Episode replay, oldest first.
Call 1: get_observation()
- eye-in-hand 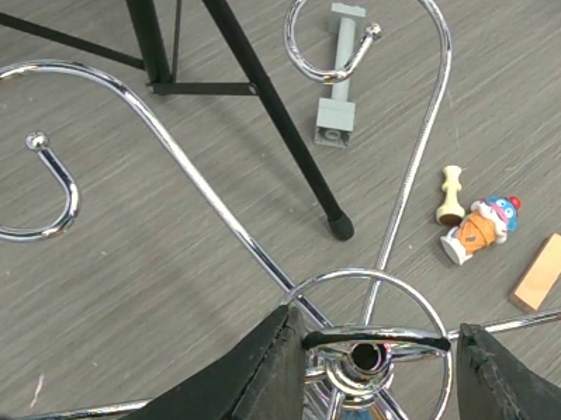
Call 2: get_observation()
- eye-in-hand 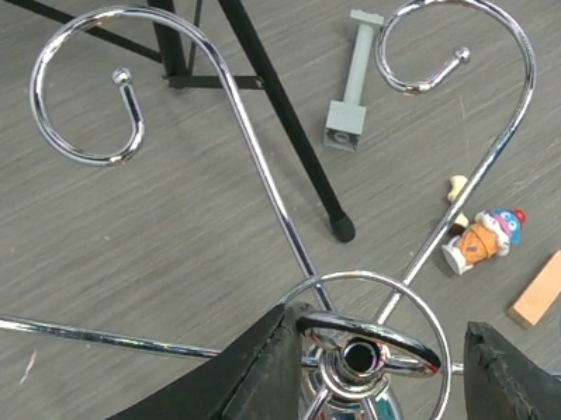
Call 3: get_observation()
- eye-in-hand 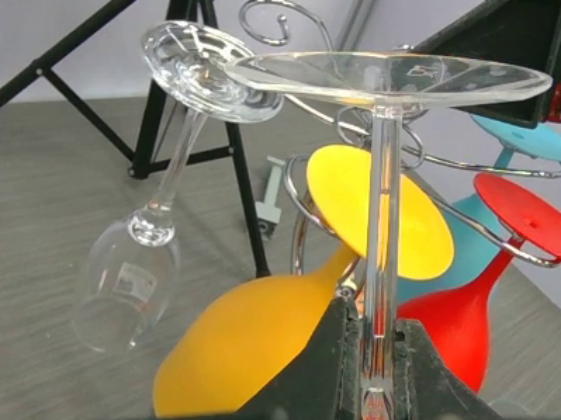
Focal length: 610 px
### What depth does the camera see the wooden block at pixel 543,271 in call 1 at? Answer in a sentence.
It's 501 millimeters away.

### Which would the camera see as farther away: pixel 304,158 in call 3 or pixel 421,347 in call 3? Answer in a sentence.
The more distant is pixel 304,158 in call 3.

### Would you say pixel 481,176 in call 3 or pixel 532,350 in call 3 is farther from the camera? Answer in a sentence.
Pixel 532,350 in call 3 is the farther one.

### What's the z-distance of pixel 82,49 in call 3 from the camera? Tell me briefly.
Somewhere near 836 millimeters.

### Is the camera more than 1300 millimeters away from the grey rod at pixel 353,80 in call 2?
No

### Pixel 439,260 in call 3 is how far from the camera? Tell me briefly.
Close to 248 millimeters.

